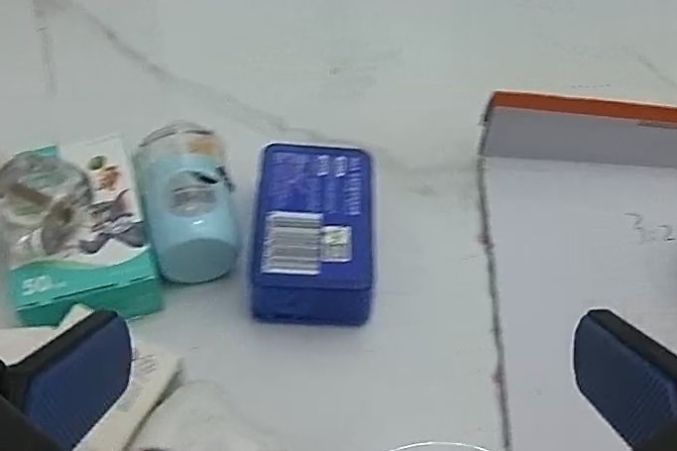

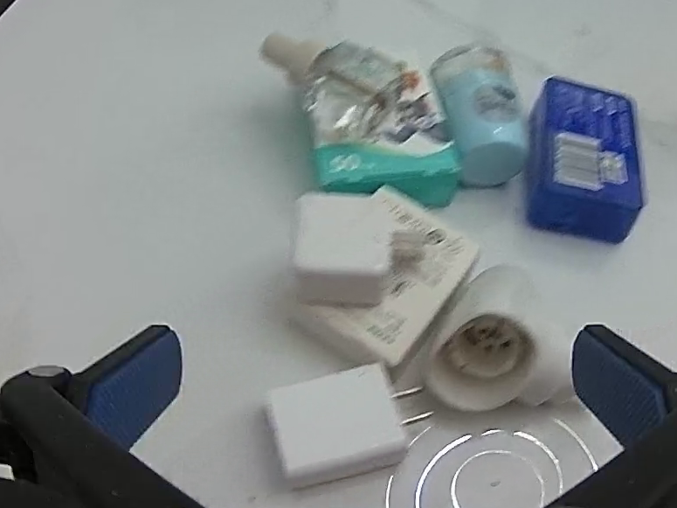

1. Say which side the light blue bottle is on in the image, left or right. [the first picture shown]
Left.
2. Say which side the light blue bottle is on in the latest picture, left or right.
Right.
